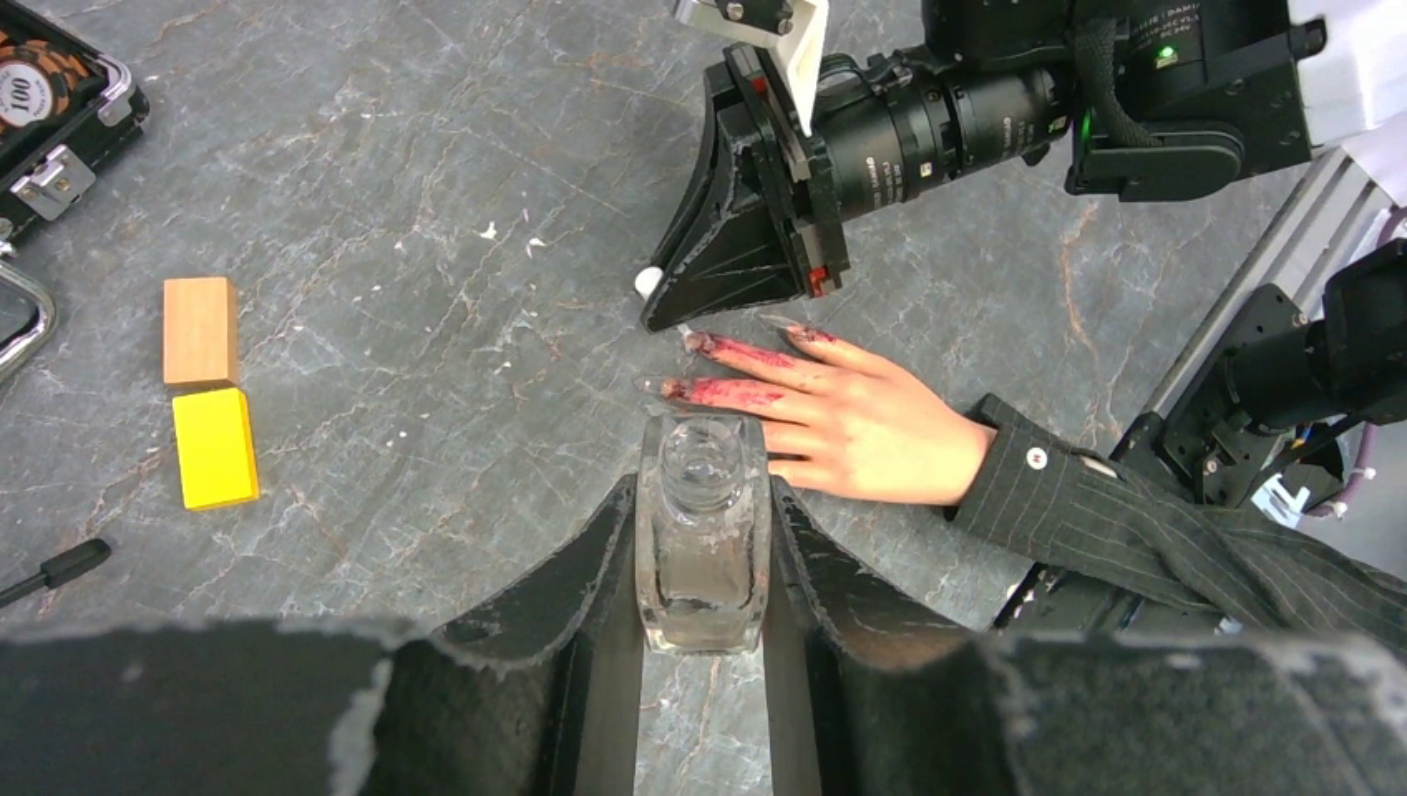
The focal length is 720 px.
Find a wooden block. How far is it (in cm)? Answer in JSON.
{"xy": [203, 315], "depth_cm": 32.2}
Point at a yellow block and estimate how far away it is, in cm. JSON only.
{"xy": [213, 413], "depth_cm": 31.2}
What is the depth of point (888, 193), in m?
0.304
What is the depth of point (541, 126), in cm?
41.2
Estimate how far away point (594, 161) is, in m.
0.416
